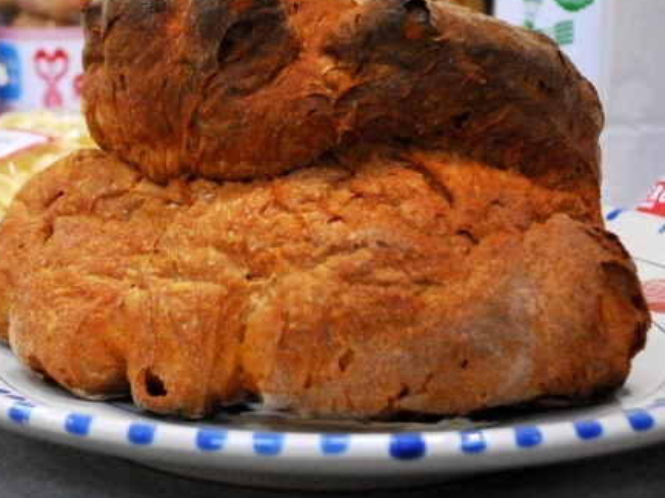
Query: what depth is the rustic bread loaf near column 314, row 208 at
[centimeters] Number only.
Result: 80.6
